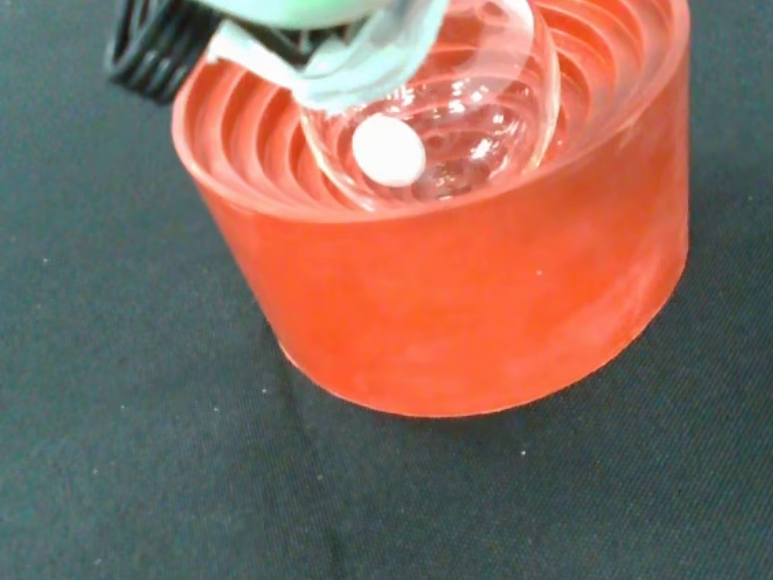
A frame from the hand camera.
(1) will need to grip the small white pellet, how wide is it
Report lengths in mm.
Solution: 13 millimeters
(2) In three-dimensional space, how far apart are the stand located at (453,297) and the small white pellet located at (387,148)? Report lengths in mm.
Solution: 29 millimeters
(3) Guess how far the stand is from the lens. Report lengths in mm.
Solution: 136 millimeters
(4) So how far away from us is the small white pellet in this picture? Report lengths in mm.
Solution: 143 millimeters
